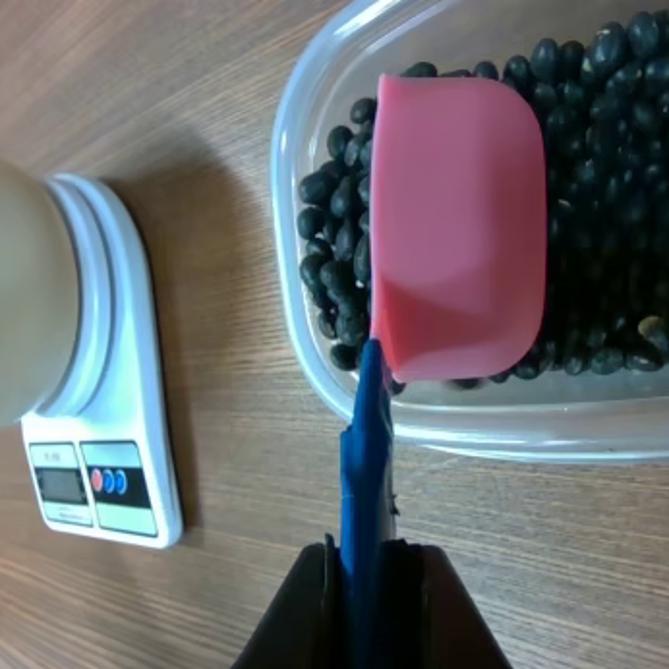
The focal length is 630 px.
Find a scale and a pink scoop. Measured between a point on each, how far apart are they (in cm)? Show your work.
Scale: pixel (95, 432), depth ≈ 35.9 cm
Pink scoop: pixel (459, 215), depth ≈ 12.3 cm
Offset in the image plane ≈ 19.4 cm
Depth offset = 35.9 - 12.3 = 23.6 cm
Straight-line distance = √(offset in the image plane² + depth offset²) = √(19.4² + 23.6²) = 30.6 cm
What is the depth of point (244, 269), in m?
0.30
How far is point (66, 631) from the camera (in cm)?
45.5
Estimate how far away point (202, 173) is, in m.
0.32
